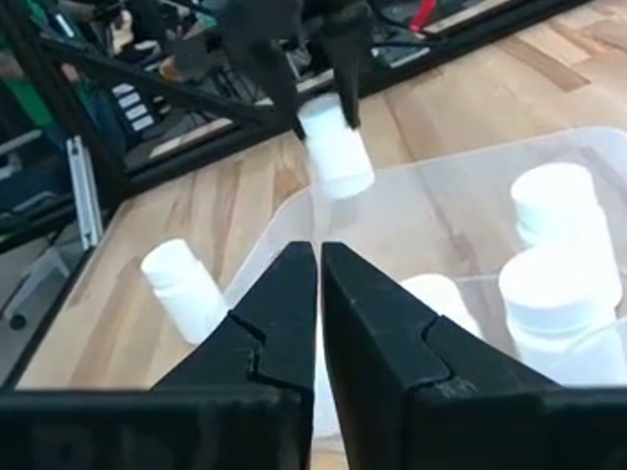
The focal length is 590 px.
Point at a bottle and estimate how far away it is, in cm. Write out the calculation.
Location: (181, 283)
Edge pixels: (164, 305), (210, 274)
Size in pixels = sqrt((210 - 164)**2 + (305 - 274)**2) = 55 px
True size ~ 3.9 cm
Depth = focal length * true size / size in pixels = 590 * 3.9 / 55 = 41.8 cm
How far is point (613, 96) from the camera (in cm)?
47.8
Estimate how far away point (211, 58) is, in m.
0.405
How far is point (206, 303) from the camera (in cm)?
42.5
